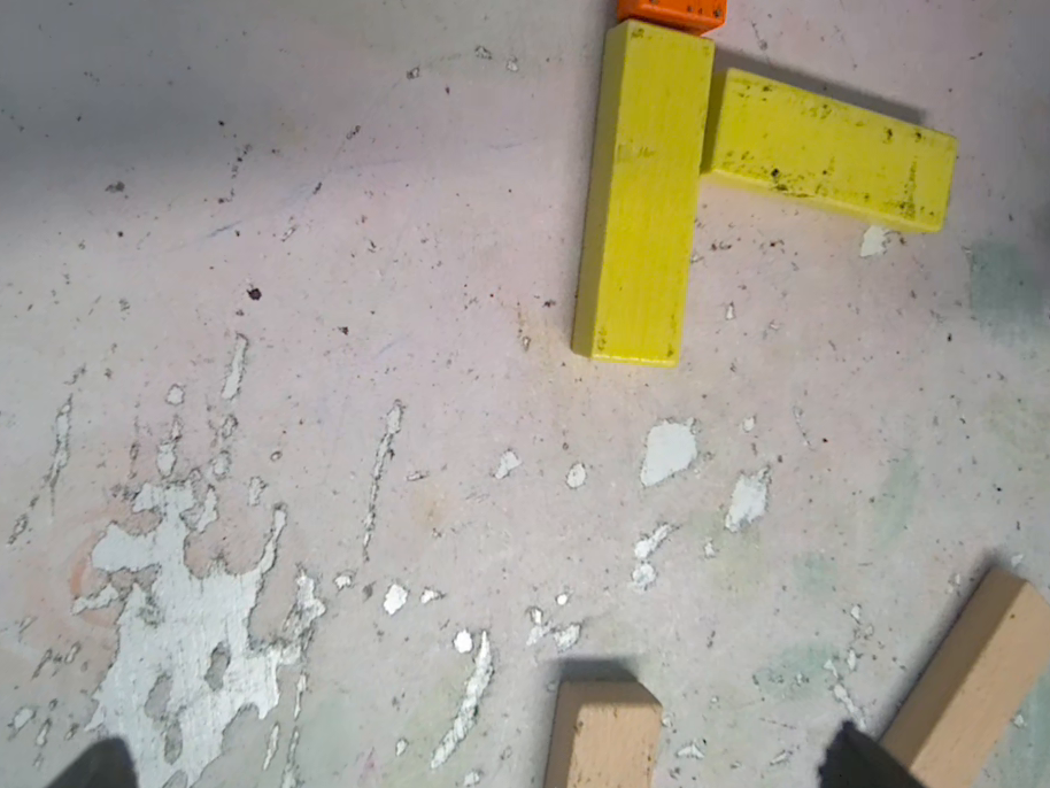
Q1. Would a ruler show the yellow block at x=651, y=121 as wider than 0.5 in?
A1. yes

